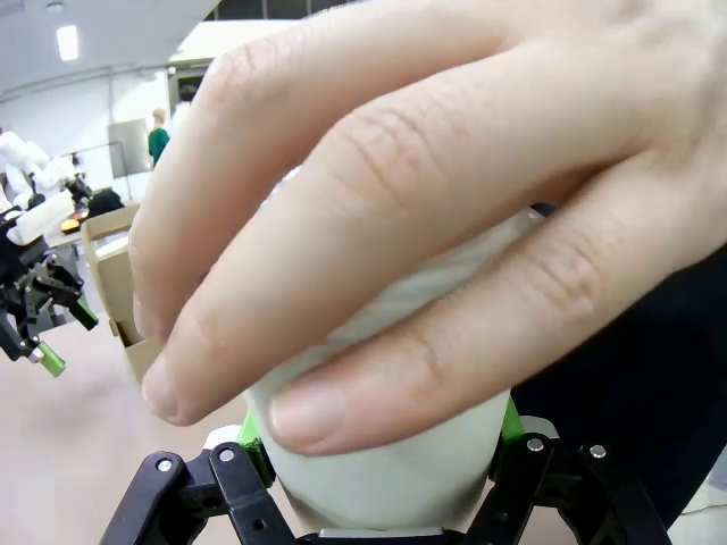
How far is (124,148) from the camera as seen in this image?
5202mm

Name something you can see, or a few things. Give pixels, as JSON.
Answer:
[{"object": "cup", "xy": [386, 472]}]

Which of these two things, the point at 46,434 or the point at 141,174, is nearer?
the point at 46,434

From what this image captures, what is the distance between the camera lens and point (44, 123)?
14.077 feet

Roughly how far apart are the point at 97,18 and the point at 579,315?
461.0 centimetres

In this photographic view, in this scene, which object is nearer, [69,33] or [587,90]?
[587,90]

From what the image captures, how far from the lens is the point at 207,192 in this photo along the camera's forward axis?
0.065 m

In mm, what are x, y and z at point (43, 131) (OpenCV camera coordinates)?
(-4532, -2141, 4310)

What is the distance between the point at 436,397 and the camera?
60mm

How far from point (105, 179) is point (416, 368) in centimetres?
653.3

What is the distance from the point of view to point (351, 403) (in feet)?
0.201

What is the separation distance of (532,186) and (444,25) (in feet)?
0.100

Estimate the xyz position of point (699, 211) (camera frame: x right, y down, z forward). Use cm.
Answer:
(5.6, -1.2, 5.2)

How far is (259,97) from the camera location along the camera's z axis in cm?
6.0

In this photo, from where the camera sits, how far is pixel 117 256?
446mm

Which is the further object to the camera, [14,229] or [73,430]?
[73,430]

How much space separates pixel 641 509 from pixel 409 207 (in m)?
0.084

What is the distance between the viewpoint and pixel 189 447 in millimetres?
373
